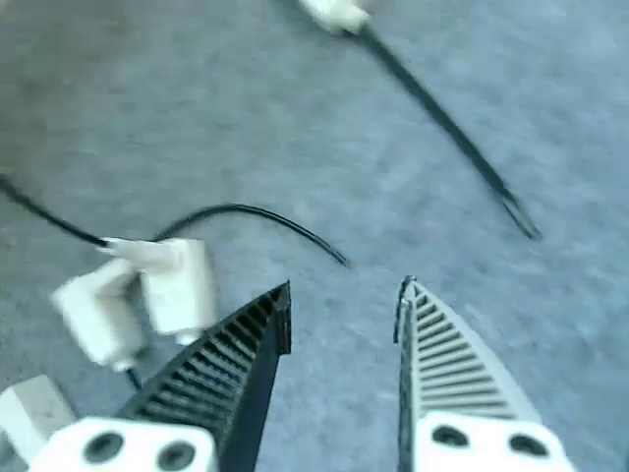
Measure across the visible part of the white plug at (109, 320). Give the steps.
Real span: about 5.8 cm
Opposite edges: (87, 273), (131, 366)
Span in pixels = sqrt((131 - 87)^2 + (366 - 273)^2) = 103 px
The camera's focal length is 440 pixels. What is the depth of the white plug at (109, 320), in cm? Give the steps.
Depth = focal length * real span / span in pixels = 440 * 5.8 / 103 = 24.8 cm
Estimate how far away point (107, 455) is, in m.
0.073
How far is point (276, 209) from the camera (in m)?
0.241
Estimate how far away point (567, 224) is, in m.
0.198
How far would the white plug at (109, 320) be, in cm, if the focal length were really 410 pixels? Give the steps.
Depth = focal length * real span / span in pixels = 410 * 5.8 / 103 = 23.1 cm
